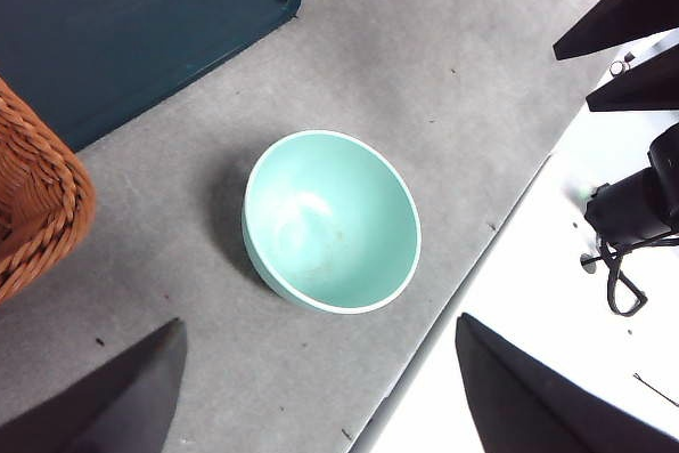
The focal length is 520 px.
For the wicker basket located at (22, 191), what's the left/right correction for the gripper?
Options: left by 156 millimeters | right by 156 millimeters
left by 156 millimeters
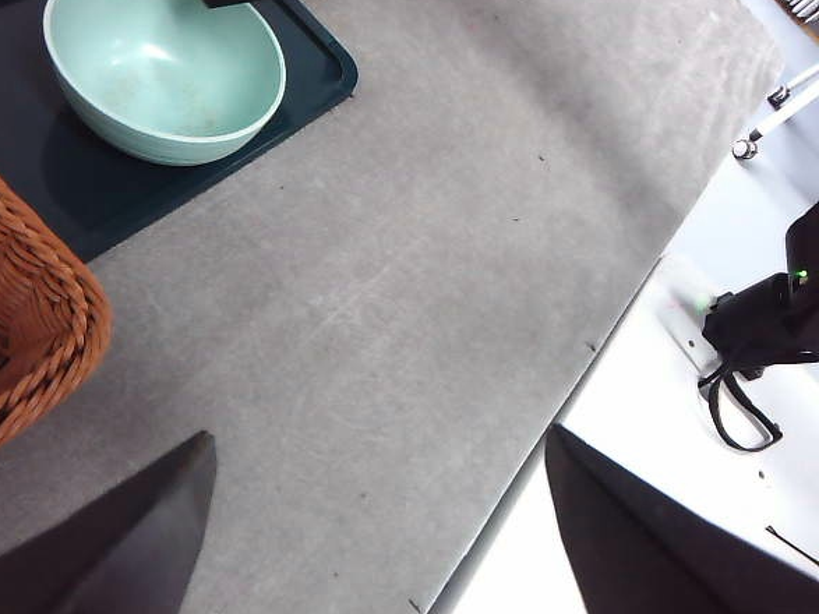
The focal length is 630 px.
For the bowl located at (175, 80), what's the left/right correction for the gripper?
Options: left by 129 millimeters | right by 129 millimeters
left by 129 millimeters
